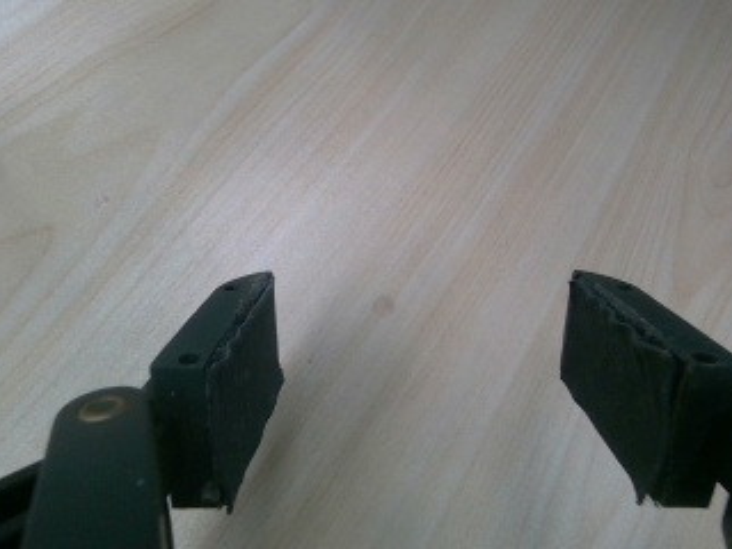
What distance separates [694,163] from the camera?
0.610 feet

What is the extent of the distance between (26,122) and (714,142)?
0.790 ft

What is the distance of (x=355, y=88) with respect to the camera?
17.0cm

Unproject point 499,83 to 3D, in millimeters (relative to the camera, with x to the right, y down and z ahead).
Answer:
(49, -71, 182)

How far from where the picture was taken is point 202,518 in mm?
116

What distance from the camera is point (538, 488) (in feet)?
0.440

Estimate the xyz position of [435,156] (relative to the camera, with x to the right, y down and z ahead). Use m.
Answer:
(0.023, -0.039, 0.166)

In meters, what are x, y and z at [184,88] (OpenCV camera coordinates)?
(-0.058, -0.059, 0.158)

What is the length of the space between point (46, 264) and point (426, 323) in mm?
104

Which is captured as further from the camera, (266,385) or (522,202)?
(522,202)

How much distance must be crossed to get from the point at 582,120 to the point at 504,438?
121 millimetres

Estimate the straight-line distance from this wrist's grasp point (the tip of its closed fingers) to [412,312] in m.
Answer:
0.032

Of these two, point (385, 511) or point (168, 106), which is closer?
point (385, 511)

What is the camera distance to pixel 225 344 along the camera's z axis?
0.077m

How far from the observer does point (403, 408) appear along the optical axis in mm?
135

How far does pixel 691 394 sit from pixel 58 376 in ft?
0.438

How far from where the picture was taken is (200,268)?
13.9cm

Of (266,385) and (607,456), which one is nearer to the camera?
(266,385)

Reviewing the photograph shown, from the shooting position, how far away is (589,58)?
195 millimetres

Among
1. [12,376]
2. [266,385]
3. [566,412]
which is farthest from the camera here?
[566,412]

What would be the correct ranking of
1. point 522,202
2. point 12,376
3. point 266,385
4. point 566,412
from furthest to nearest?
point 522,202, point 566,412, point 12,376, point 266,385

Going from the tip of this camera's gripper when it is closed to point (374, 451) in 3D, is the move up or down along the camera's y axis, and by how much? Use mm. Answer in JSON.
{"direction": "down", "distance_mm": 39}

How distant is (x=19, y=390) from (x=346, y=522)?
8.6 cm

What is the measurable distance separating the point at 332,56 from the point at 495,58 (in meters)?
0.062

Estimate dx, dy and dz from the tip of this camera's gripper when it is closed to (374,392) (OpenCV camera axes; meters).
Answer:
(-0.009, 0.025, 0.022)

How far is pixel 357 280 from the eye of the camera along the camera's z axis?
0.146 metres

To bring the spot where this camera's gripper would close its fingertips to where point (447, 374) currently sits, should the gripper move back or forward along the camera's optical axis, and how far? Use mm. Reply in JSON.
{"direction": "forward", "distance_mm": 27}
